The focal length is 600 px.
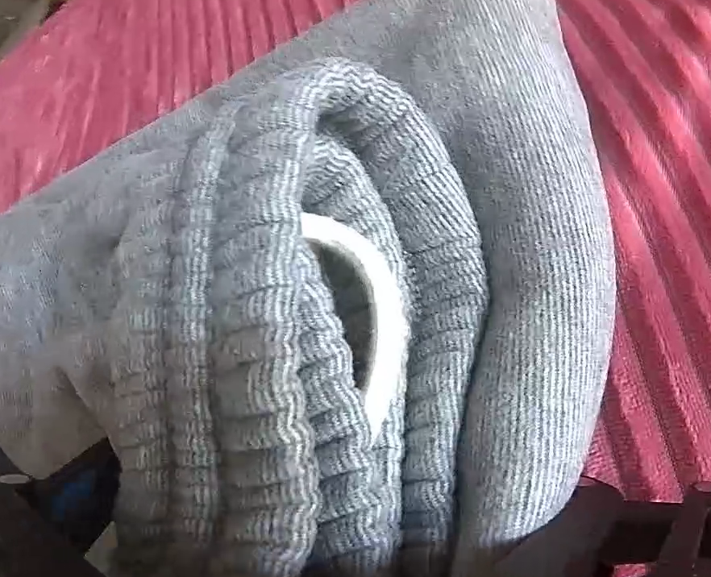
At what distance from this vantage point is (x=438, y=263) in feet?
0.34

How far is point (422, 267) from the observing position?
10.4 centimetres

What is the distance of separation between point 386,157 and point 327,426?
4.8cm

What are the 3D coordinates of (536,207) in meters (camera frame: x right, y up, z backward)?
(0.033, 0.014, -0.104)

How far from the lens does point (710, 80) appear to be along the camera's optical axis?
14.5 cm

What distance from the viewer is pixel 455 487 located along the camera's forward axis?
0.308 ft

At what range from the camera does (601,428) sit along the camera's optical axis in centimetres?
13.0

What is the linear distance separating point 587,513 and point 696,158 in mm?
106

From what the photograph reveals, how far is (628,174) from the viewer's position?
0.487ft

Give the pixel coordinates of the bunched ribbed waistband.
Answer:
(252, 342)

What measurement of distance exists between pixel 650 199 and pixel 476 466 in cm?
9.2

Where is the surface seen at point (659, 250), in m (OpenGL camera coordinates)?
(0.076, 0.010, -0.137)

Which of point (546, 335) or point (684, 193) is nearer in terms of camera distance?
point (546, 335)

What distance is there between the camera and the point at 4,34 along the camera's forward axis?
6.003 ft

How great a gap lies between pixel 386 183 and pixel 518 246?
1.01 inches

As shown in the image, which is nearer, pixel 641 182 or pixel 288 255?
pixel 288 255

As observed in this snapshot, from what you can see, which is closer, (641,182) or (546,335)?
(546,335)

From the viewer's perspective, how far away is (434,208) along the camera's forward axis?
10.5 centimetres
